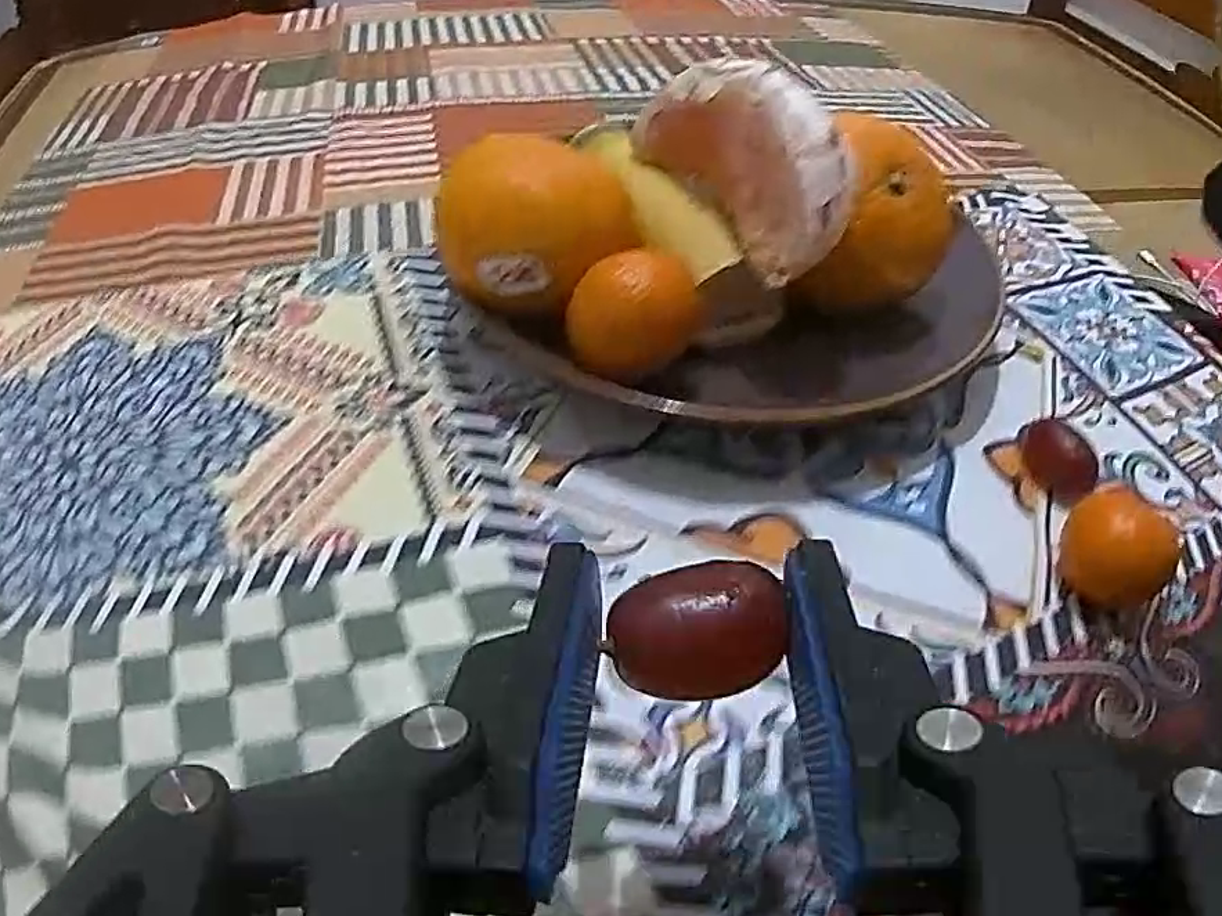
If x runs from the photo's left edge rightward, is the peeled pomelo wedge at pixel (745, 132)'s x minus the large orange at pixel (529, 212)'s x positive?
yes
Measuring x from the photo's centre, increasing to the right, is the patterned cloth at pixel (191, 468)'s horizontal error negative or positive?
negative
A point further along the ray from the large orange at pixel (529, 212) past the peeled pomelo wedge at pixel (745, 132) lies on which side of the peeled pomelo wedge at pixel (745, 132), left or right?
right
